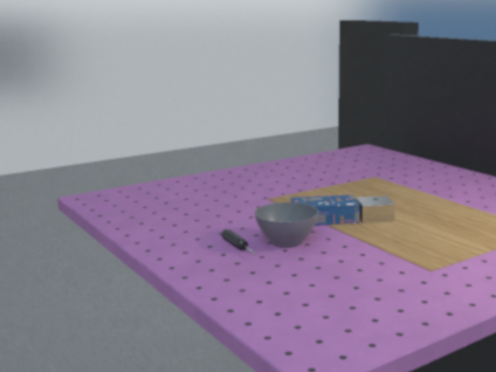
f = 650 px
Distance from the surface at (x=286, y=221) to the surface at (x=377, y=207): 0.179 meters
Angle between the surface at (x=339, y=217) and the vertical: 0°
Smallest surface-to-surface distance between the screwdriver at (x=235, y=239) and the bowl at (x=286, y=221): 0.031 meters
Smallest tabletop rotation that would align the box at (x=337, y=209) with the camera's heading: 87°
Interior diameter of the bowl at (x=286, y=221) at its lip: 0.106 meters
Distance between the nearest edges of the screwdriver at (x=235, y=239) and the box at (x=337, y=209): 0.124 meters
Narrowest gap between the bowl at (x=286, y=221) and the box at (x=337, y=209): 0.029 meters
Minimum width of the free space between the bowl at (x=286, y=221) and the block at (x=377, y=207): 0.117 meters
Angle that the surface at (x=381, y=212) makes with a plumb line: 0°
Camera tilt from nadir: 74°
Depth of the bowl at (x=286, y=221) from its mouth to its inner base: 0.050 meters
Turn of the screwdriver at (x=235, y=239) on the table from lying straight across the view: 63°
